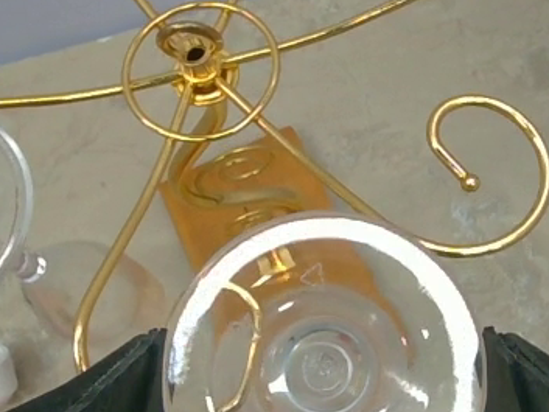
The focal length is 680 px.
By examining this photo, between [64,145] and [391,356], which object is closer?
[391,356]

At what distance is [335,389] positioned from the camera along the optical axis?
0.475ft

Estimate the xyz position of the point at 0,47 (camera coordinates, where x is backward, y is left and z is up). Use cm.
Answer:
(-61.9, 24.0, 14.0)

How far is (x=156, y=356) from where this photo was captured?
13.2cm

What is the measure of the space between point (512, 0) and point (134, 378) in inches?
22.99

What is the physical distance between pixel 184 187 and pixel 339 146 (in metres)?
0.266

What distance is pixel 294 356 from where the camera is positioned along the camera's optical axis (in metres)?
0.147

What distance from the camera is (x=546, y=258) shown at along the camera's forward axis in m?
0.526

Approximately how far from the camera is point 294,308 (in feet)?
0.492

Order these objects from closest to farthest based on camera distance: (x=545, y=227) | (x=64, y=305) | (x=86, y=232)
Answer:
(x=64, y=305) < (x=545, y=227) < (x=86, y=232)

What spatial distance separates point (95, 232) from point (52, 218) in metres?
0.040

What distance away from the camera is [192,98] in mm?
248

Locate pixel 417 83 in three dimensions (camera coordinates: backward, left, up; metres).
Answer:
(-0.585, -0.127, 0.108)

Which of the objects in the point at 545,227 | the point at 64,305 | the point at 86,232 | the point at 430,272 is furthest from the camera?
the point at 86,232

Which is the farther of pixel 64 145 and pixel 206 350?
pixel 64 145

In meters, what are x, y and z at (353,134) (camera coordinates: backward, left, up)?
(-0.577, -0.069, 0.061)

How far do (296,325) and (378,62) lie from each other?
481 millimetres

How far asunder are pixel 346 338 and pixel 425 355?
0.058 ft

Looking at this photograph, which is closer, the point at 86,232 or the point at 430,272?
the point at 430,272

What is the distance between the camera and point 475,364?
0.138 m

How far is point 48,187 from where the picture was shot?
59.3 cm

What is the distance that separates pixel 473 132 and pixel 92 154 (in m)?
0.328

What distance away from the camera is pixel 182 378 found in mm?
143
